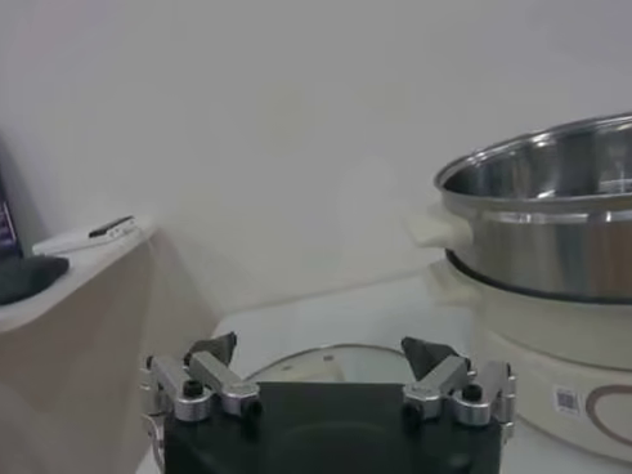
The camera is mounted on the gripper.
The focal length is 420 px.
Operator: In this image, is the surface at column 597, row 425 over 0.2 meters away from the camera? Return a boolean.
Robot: true
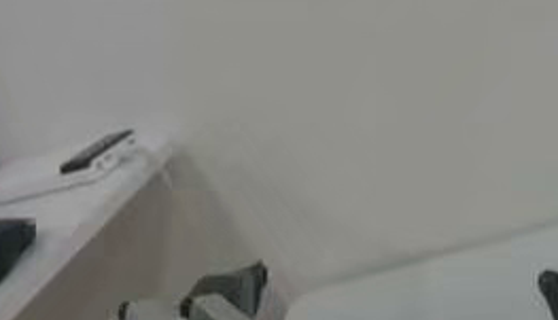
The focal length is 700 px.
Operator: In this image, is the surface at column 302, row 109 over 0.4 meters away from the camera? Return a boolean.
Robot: true
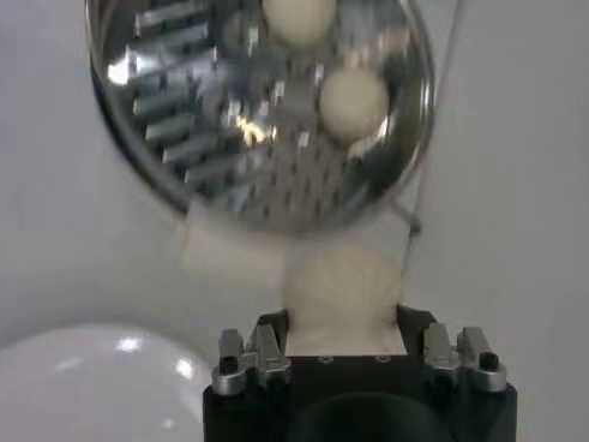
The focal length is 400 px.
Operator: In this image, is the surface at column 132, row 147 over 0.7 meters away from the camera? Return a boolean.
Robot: false
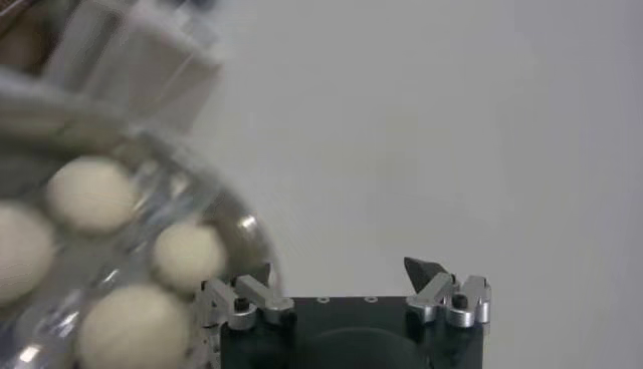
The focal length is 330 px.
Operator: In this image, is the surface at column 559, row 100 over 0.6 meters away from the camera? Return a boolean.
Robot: false
